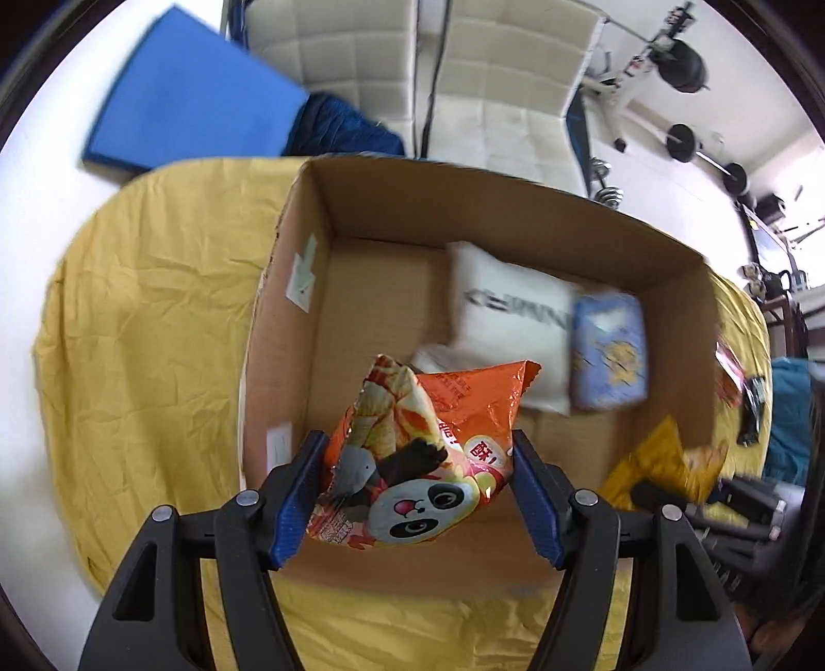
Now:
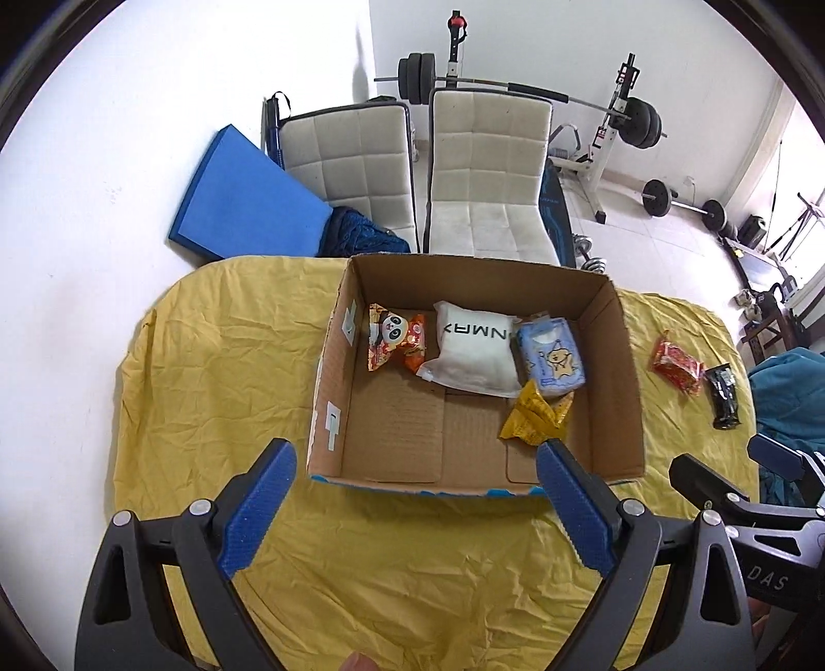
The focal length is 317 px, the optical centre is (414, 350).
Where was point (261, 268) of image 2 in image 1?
[193, 179]
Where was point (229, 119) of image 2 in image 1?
[177, 1]
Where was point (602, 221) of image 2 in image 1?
[621, 149]
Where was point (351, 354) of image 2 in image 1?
[306, 325]
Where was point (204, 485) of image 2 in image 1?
[140, 495]
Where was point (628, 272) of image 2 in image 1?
[642, 209]
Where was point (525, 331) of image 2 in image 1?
[582, 307]
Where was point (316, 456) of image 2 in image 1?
hidden
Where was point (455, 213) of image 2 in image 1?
[463, 110]
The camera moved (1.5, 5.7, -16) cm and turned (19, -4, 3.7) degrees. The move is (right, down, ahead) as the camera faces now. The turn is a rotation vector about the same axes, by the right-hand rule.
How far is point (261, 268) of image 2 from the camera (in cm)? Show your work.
Same point in image 1: (193, 179)
Lens distortion: too large to triangulate
Estimated depth ≈ 49.6 cm
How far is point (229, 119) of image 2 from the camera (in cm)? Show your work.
Same point in image 1: (177, 1)
Lens distortion: too large to triangulate
Estimated depth ≈ 49.1 cm
